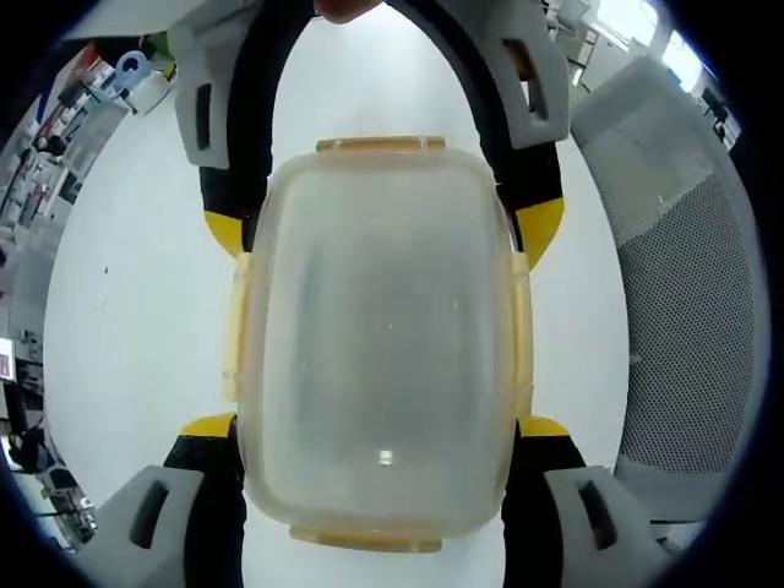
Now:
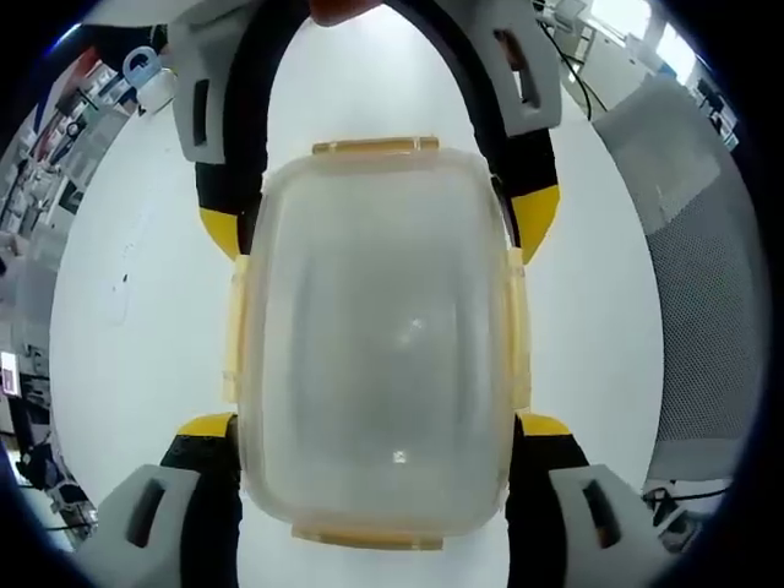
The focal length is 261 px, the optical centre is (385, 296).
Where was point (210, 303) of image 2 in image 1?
[166, 293]
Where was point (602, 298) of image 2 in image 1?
[542, 303]
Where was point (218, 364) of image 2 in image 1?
[169, 347]
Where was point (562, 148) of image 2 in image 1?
hidden
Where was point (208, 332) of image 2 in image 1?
[164, 319]
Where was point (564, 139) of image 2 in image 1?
hidden
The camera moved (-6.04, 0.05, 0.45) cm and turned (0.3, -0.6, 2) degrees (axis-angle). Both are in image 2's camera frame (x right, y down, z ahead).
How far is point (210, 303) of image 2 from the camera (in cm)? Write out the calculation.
In image 1: (166, 293)
Lens distortion: too large to triangulate
Depth ≈ 17.7 cm
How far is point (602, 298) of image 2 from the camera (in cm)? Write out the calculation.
In image 1: (542, 303)
Lens distortion: too large to triangulate
Depth ≈ 15.4 cm
